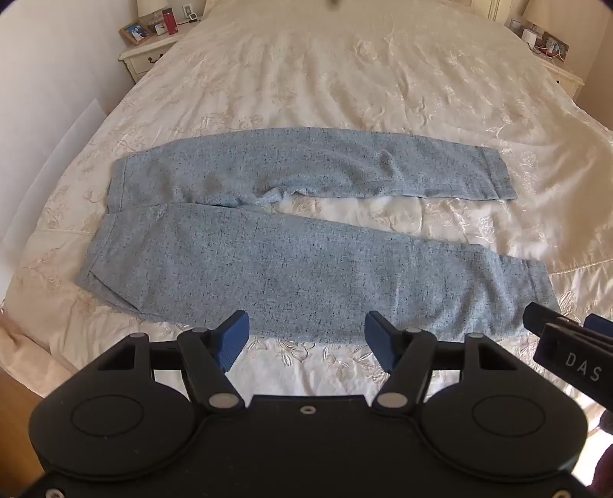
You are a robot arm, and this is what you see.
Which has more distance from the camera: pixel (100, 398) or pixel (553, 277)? pixel (553, 277)
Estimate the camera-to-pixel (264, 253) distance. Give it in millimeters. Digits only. 419
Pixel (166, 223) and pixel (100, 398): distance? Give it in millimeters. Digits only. 434
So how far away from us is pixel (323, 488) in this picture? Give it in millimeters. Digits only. 37
